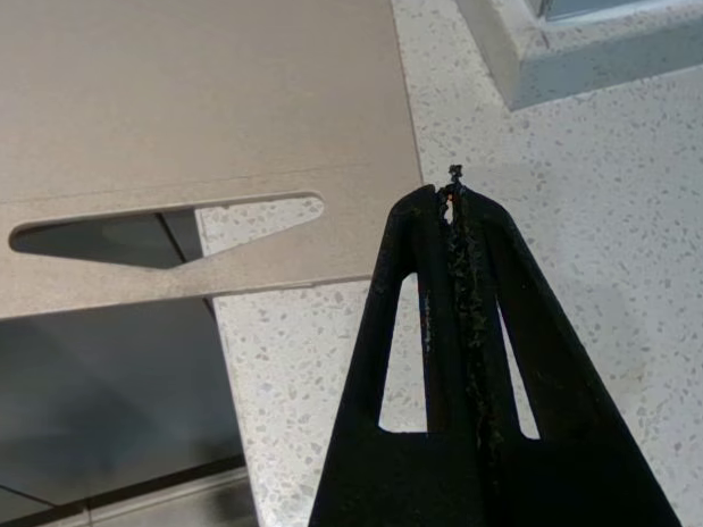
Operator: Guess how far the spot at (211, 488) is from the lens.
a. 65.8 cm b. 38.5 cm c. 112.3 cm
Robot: c
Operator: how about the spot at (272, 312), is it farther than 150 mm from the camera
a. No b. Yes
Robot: b
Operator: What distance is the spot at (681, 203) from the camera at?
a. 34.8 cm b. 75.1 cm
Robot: a
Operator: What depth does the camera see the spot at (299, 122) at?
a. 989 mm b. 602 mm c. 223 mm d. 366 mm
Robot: d
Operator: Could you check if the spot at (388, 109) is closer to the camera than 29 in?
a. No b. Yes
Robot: b
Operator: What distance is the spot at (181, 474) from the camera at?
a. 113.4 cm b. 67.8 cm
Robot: a
